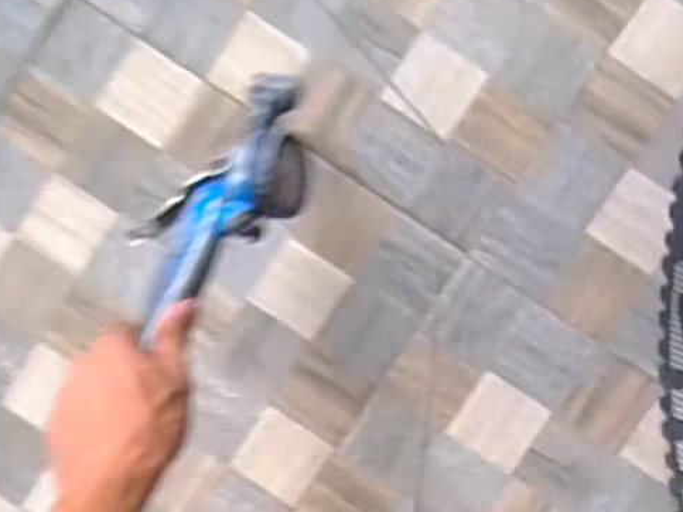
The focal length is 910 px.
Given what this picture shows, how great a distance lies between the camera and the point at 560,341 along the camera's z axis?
76.5 centimetres

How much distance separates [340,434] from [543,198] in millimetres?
264

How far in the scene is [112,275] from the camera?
0.778 meters

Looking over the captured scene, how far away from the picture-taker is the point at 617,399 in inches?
30.26

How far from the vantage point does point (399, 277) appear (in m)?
0.768

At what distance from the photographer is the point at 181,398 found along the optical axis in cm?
54.1

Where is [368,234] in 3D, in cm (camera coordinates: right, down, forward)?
(2.3, -1.8, 76.6)

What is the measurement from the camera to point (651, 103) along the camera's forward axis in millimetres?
734

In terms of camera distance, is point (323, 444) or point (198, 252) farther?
point (323, 444)

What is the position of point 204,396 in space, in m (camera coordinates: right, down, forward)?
(-0.118, 0.121, 0.788)

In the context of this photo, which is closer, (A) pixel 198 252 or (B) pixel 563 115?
(A) pixel 198 252

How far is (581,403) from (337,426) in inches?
8.20

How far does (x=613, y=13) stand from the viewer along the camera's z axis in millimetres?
738

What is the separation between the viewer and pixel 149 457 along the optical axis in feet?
1.658

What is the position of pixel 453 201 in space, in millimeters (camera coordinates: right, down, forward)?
(93, -45, 761)

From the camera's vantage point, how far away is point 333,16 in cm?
75.1

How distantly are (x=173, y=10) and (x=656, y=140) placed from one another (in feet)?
1.344

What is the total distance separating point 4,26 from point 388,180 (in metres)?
0.346

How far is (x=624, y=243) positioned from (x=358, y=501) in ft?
1.030

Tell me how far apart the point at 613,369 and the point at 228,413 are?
329 millimetres

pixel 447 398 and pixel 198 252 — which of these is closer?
pixel 198 252
